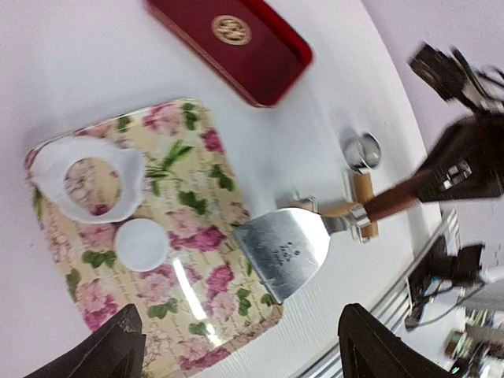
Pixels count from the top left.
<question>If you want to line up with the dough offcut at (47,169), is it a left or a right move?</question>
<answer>left</answer>
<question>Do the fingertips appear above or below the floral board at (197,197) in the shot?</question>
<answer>below</answer>
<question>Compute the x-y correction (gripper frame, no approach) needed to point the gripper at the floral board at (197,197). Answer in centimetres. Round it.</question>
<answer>left 5 cm and down 5 cm</answer>
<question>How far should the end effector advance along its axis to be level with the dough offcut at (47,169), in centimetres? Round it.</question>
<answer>14 cm</answer>
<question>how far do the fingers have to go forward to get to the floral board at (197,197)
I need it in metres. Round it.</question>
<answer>0.20 m</answer>
